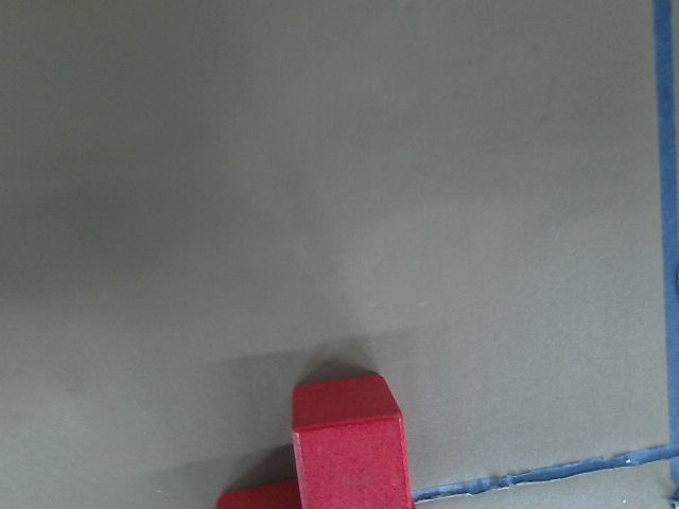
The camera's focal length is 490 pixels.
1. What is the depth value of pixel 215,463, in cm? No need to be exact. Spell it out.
twenty-seven centimetres
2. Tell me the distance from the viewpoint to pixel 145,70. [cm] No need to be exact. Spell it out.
twenty-four centimetres
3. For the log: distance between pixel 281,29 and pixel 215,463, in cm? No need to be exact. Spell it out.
twenty-three centimetres
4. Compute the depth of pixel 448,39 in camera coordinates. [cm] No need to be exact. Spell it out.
twenty-five centimetres
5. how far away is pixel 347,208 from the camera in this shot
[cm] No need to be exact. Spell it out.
twenty-six centimetres
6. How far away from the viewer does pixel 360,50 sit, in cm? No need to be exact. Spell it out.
twenty-five centimetres
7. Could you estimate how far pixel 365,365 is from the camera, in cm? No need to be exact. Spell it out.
twenty-seven centimetres
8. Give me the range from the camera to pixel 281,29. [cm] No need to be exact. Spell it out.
twenty-four centimetres
